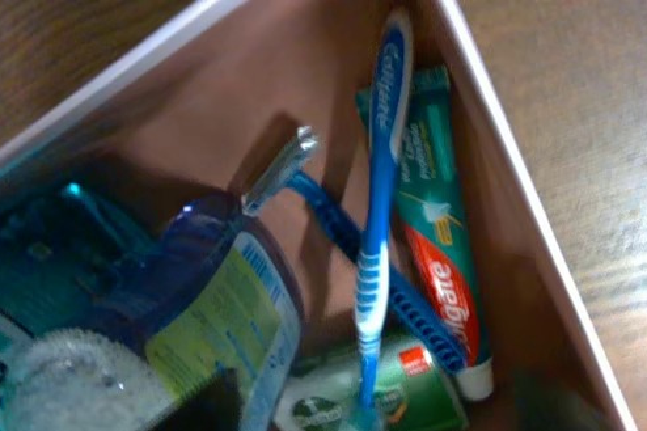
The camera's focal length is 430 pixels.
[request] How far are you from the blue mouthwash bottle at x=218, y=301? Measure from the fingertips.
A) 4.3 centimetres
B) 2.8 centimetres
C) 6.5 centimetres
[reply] C) 6.5 centimetres
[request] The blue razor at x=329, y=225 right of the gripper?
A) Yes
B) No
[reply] B) No
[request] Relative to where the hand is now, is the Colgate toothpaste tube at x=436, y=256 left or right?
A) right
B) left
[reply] A) right
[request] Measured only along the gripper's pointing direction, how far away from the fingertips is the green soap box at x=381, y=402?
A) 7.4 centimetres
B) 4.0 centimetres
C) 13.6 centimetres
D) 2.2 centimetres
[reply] A) 7.4 centimetres
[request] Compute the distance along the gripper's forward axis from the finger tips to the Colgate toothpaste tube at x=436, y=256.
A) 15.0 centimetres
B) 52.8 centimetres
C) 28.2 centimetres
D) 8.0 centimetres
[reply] D) 8.0 centimetres
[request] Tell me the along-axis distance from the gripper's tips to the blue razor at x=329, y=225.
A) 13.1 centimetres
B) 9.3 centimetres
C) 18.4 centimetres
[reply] B) 9.3 centimetres
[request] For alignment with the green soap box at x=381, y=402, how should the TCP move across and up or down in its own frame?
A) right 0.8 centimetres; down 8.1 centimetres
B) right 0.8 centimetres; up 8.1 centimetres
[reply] A) right 0.8 centimetres; down 8.1 centimetres
